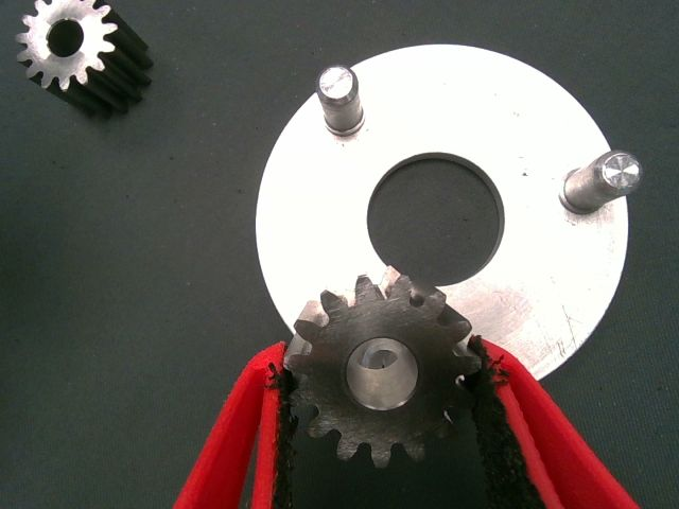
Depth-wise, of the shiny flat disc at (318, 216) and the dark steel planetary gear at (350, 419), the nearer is the dark steel planetary gear.
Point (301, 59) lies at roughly 6.5 inches from the camera.
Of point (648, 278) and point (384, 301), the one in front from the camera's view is point (384, 301).
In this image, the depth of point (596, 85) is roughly 6.0 inches.
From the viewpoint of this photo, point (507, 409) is 2.9 inches away.
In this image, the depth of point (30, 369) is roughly 6.5 inches.
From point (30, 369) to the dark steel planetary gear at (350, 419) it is 5.9 inches.
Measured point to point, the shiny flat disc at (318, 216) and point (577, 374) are 4.3 inches apart.
